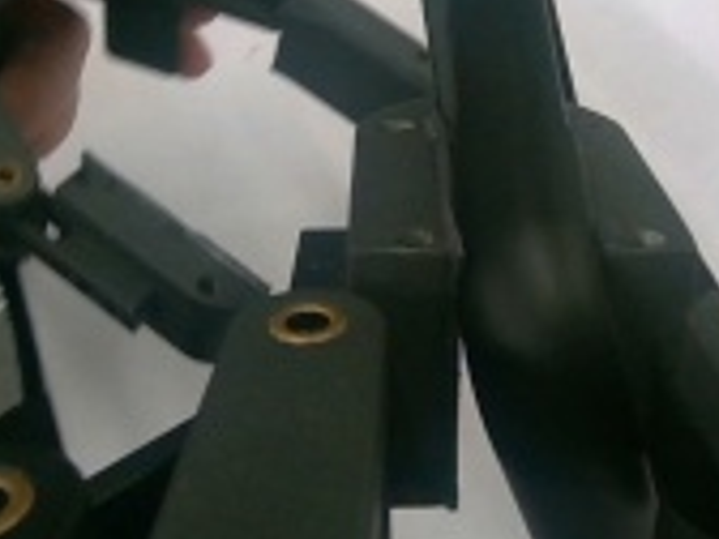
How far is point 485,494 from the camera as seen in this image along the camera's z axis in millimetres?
260

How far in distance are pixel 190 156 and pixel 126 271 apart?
0.24m

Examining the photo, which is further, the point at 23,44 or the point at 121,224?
the point at 23,44

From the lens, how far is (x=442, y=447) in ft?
0.28

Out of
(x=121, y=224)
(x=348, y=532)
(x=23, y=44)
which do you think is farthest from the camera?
(x=23, y=44)

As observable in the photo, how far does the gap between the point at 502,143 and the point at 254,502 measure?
0.160ft

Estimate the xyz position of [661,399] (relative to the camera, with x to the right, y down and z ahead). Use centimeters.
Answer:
(2.5, 1.1, 7.7)

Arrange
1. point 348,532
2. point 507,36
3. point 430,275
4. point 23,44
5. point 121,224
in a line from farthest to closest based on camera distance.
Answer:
point 23,44 → point 121,224 → point 507,36 → point 430,275 → point 348,532

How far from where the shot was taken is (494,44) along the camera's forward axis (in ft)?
0.35

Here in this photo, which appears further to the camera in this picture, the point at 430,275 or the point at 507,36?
the point at 507,36

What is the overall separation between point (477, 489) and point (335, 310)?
0.20 m

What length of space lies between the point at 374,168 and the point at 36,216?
0.241 ft

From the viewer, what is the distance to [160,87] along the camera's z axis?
0.41 m

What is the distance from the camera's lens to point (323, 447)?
6.3cm

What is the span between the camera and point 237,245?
346 millimetres

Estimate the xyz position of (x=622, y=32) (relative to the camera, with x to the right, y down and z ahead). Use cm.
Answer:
(9.1, -8.2, 31.2)

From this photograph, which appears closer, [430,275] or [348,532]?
[348,532]

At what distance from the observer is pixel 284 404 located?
0.07m

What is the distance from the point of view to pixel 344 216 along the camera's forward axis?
0.33 m

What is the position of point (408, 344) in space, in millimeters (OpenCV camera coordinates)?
(4, 6, 82)

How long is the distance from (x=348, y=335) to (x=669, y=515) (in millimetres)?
30

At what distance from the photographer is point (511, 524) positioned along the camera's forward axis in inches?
9.98
